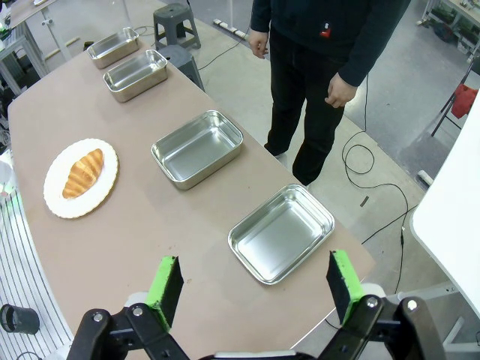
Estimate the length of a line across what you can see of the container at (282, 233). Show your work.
Real span ≈ 18.8 cm
Opposite edges: (243, 265), (319, 202)
Span in the image = √((319 − 243)² + (265 − 202)²) = 99 px
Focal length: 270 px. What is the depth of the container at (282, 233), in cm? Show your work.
Distance from the camera = focal length × real span ÷ span in the image = 270 × 18.8 ÷ 99 = 51.3 cm
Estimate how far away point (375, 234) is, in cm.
143.8
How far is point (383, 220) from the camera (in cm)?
147.6
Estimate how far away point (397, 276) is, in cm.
130.6
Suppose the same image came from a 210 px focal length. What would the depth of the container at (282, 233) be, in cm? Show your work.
Distance from the camera = focal length × real span ÷ span in the image = 210 × 18.8 ÷ 99 = 39.9 cm
